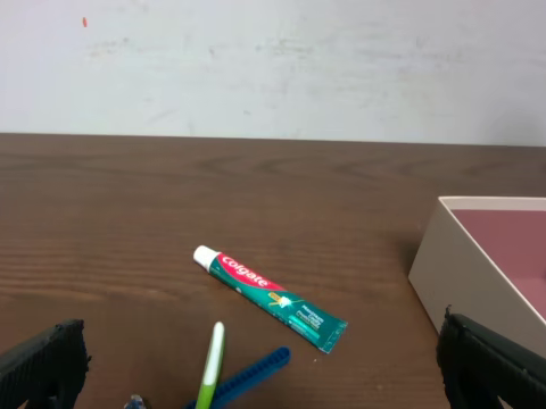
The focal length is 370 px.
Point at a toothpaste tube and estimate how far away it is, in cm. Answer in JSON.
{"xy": [302, 316], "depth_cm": 28.9}
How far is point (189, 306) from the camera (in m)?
0.309
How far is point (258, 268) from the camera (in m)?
0.352
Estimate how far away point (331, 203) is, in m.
0.455
